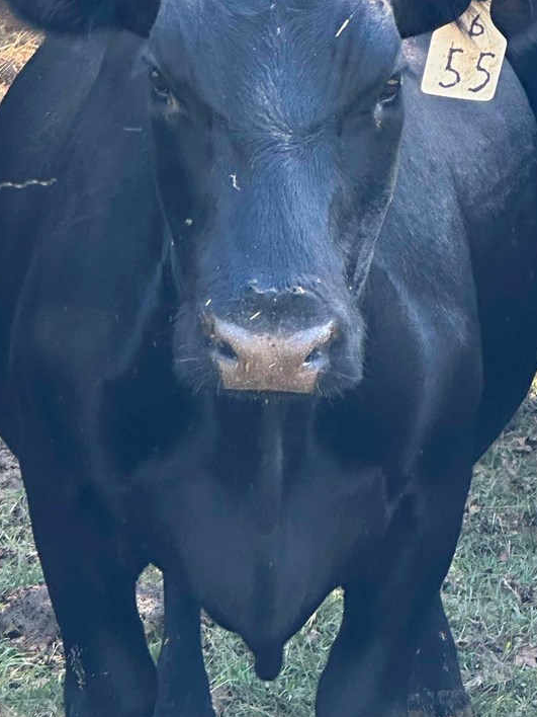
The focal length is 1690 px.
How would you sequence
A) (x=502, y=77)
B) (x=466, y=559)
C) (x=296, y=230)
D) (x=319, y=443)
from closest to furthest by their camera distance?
(x=296, y=230)
(x=319, y=443)
(x=502, y=77)
(x=466, y=559)

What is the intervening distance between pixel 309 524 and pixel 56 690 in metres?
1.56

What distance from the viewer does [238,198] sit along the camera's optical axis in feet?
8.74

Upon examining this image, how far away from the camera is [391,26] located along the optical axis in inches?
112

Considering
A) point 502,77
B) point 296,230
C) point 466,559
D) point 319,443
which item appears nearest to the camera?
point 296,230

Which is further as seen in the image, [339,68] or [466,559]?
[466,559]

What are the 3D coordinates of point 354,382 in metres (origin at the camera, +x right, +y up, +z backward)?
(0.14, -0.04, -2.71)

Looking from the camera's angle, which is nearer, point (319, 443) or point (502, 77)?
point (319, 443)

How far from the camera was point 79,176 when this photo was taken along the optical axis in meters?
3.39

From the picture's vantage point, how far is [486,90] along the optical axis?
3.52 metres

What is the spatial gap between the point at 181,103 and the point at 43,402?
735 mm

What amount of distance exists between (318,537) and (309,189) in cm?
74

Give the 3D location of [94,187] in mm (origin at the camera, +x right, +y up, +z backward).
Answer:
(-342, 335, -3326)

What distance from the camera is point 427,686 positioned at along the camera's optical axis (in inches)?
169

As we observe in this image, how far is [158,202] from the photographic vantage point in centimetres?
317

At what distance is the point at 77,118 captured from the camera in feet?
11.8

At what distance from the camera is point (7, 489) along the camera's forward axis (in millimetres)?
5699

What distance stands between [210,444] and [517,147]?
5.17 feet

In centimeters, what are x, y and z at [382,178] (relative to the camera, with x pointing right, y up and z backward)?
(20, 31, -289)

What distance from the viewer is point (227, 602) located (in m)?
3.10

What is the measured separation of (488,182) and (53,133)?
1035 millimetres

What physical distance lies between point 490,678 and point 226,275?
2.27m

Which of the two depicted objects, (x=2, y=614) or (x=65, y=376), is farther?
(x=2, y=614)
